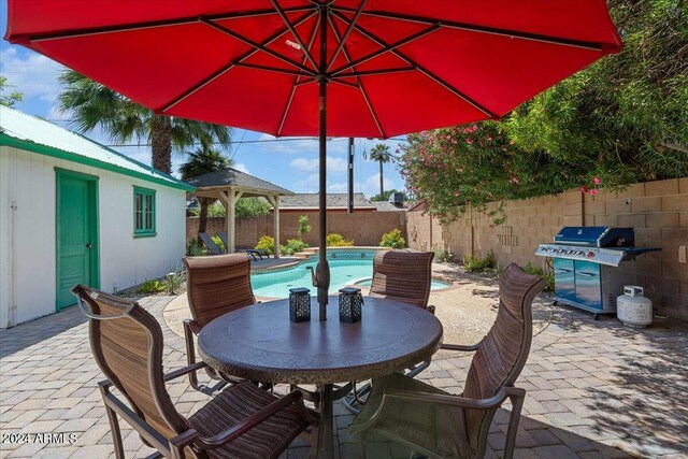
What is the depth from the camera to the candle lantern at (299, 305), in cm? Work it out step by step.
Opposite edges: (299, 287), (299, 322)
Physical size across the view ≈ 21.2 cm
Size in the image = 322 - 287 = 35 px
Focal length ≈ 350 px
Depth = focal length * physical size / size in the image = 350 * 21.2 / 35 = 212.0 cm
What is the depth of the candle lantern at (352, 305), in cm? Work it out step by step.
Opposite edges: (350, 286), (350, 323)
Physical size across the view ≈ 22.0 cm
Size in the image = 323 - 286 = 37 px
Depth = focal length * physical size / size in the image = 350 * 22.0 / 37 = 208.1 cm
